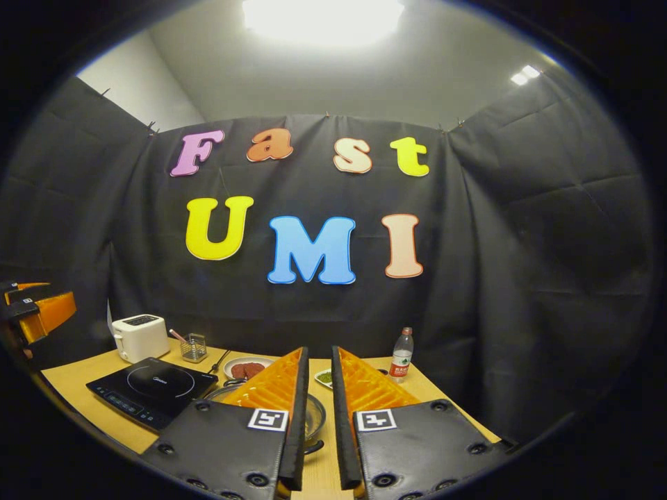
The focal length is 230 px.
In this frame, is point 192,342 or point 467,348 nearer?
point 192,342

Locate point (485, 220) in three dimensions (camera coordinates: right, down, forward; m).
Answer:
(0.654, -0.147, 0.796)

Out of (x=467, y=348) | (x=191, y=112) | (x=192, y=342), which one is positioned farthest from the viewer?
(x=191, y=112)

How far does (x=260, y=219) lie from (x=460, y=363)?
1145 millimetres

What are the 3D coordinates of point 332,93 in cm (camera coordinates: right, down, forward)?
(2.1, -189.8, 183.7)

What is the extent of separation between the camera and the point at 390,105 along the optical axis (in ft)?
6.34

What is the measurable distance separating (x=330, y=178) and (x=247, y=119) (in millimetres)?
666

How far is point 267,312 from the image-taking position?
86.5 centimetres

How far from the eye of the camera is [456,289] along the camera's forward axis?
84.1cm

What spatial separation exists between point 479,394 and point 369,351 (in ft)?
1.81

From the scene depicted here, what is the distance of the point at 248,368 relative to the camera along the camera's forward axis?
60.2 cm

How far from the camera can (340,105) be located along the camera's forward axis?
78.89 inches

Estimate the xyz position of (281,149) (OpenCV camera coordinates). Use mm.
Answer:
(-253, -576, 1003)

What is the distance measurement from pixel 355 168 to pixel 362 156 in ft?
0.32

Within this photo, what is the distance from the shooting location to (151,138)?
829 mm

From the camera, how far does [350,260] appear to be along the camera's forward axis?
92.1 centimetres

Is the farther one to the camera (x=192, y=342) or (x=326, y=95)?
(x=326, y=95)

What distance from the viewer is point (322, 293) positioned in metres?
0.89

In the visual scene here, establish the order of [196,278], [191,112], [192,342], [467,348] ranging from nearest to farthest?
[192,342] < [467,348] < [196,278] < [191,112]

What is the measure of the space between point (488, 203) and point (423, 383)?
2.740 ft

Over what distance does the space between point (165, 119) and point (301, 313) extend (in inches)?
95.74

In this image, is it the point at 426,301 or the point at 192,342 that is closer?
the point at 192,342

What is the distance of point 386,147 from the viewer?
105.8 centimetres
